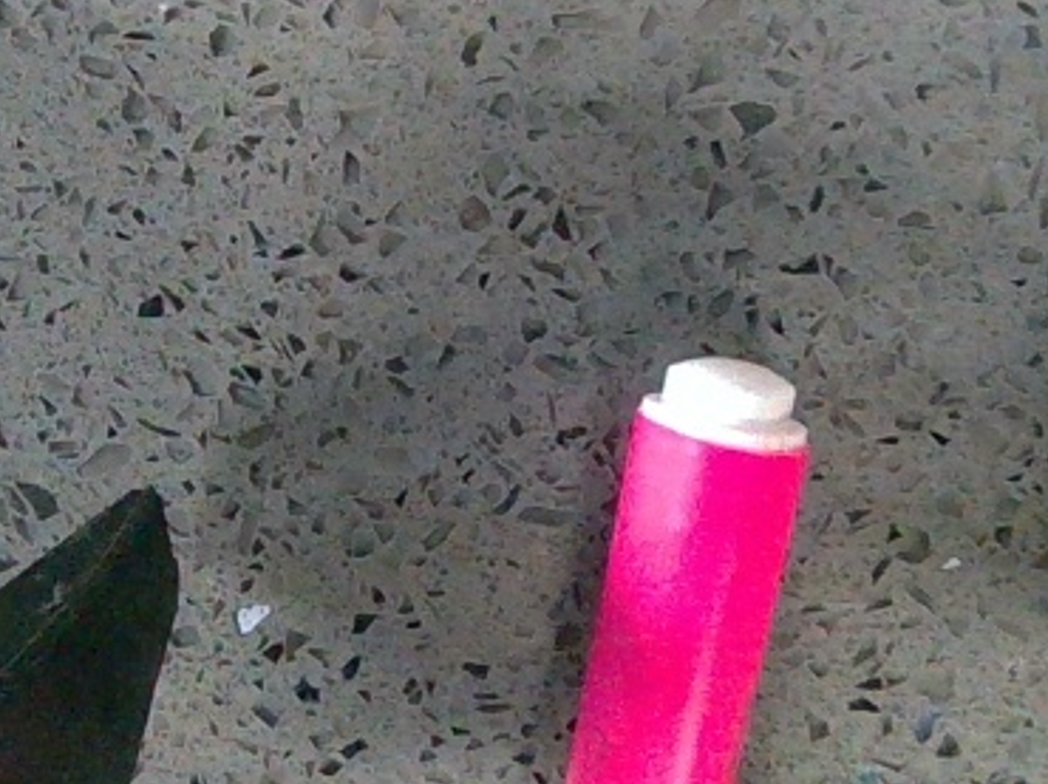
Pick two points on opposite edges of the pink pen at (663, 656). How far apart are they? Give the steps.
True size ≈ 1.5 cm
Endpoints: (593, 641), (757, 676)
Size in the image = √((757 - 593)² + (676 - 641)²) = 168 px
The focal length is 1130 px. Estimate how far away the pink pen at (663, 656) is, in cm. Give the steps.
Distance from the camera = focal length × true size / size in the image = 1130 × 1.5 / 168 = 10.1 cm
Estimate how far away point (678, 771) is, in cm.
9.7
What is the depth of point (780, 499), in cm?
9.6
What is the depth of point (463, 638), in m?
0.109
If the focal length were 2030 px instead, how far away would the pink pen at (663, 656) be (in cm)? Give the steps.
Distance from the camera = focal length × true size / size in the image = 2030 × 1.5 / 168 = 18.1 cm
